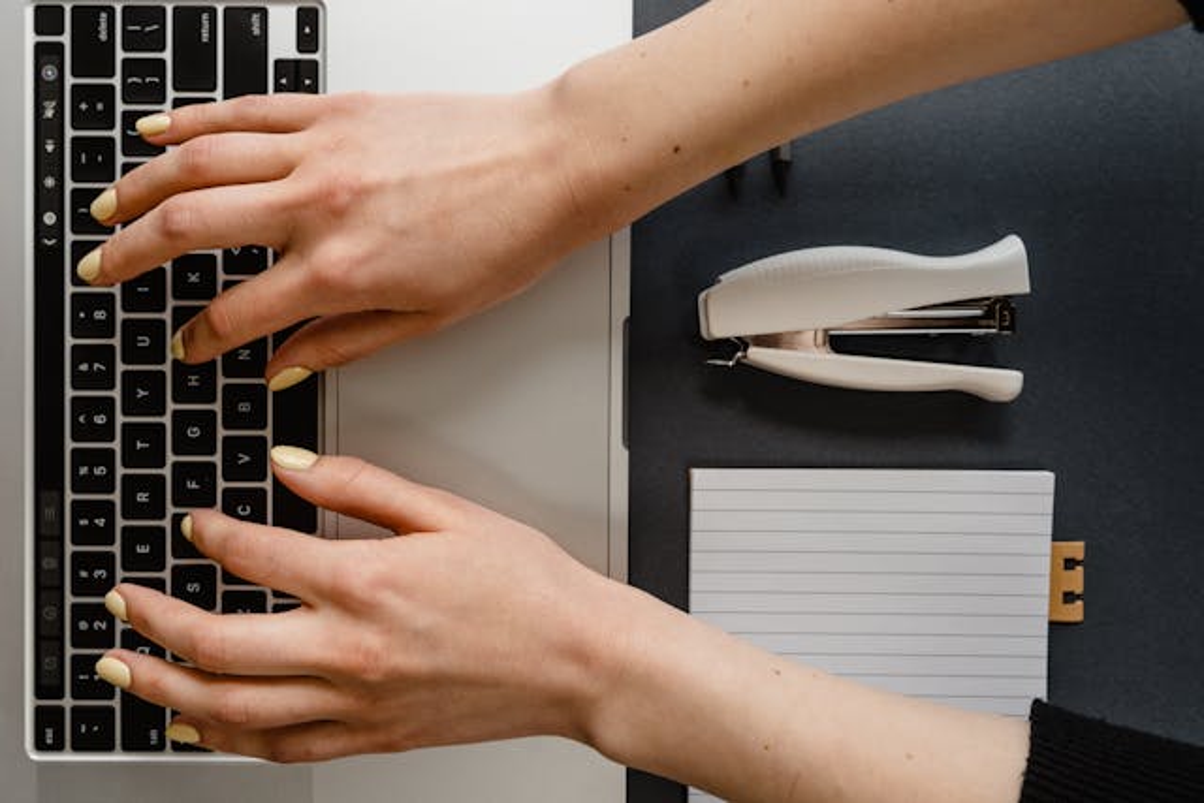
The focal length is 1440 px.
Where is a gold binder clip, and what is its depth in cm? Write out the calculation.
Location: (1067, 582)
Opposite edges: (1065, 623), (1067, 542)
Span in pixels = √((1067 - 1065)² + (623 - 542)²) = 81 px
Actual span ≈ 3.0 cm
Distance = focal length × actual span / span in pixels = 1440 × 3.0 / 81 = 53.3 cm
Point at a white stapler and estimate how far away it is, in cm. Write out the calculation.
Location: (868, 303)
Opposite edges: (698, 314), (1011, 314)
Span in pixels = 1011 - 698 = 313 px
Actual span ≈ 10.8 cm
Distance = focal length × actual span / span in pixels = 1440 × 10.8 / 313 = 49.7 cm
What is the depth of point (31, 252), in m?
0.487
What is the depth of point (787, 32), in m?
0.457
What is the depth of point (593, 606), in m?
0.461
